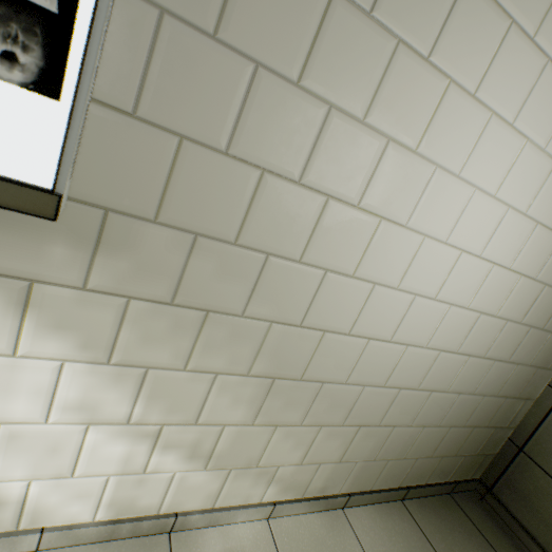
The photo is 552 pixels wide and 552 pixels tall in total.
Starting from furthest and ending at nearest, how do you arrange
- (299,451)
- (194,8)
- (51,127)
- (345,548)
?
(345,548) → (299,451) → (194,8) → (51,127)

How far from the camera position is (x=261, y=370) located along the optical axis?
136 cm

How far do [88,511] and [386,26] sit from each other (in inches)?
77.8

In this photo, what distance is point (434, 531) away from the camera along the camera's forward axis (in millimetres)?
2164

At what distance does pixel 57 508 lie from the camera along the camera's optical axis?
1.29 meters

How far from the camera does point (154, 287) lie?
40.9 inches

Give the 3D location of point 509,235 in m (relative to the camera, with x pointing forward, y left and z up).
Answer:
(1.55, -1.07, 0.19)

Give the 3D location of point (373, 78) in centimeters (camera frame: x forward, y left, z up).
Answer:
(99, -29, 60)

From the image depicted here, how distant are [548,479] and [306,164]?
267 centimetres

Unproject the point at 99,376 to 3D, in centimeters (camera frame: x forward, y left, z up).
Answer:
(111, 57, -32)

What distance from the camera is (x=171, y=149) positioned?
34.7 inches

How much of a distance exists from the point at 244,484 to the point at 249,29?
5.89 ft

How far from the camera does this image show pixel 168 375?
1205 millimetres

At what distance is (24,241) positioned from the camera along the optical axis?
856 mm

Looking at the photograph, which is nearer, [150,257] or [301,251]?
[150,257]

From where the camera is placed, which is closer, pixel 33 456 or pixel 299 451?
pixel 33 456

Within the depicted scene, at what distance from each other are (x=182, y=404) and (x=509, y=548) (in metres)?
2.45

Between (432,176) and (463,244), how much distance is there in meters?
0.40

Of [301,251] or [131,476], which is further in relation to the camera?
[131,476]

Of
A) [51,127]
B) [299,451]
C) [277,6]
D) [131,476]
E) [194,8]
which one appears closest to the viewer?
[51,127]

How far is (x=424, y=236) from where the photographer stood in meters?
1.36

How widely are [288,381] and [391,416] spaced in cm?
75

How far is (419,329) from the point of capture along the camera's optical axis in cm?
161
